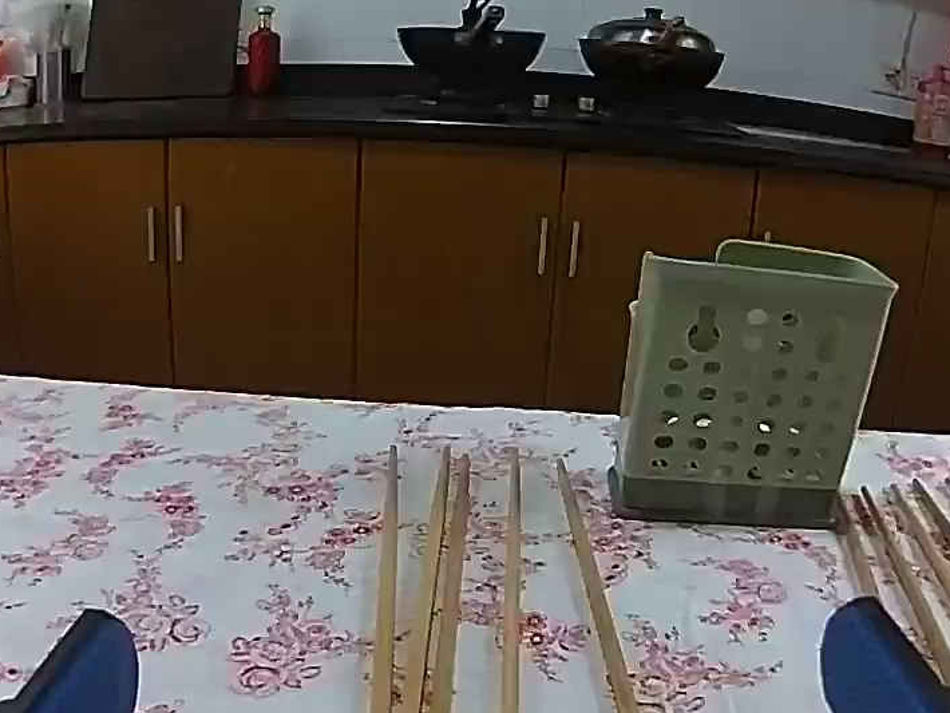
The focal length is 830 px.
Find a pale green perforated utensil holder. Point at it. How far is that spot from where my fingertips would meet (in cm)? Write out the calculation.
Where the fingertips would meet: at (479, 590), depth: about 13.1 cm
Pale green perforated utensil holder: at (748, 373), depth: about 40.2 cm
Forward = object depth - fingertip depth = 40.2 - 13.1 = 27.1 cm
Right of the fingertips: about 13.5 cm
Down from the fingertips: about -3.6 cm
Straight-line distance = sqrt(forward^2 + right^2 + down^2) = sqrt(27.1^2 + 13.5^2 + (-3.6)^2) = 30.5 cm
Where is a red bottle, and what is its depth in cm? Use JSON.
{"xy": [265, 50], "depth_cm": 185.6}
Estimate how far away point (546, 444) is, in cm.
50.7
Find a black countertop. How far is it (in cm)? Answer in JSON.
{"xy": [348, 118], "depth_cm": 147.5}
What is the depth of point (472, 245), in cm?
153.7
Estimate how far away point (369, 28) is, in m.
1.917
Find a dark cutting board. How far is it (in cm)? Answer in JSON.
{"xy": [162, 43], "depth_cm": 185.0}
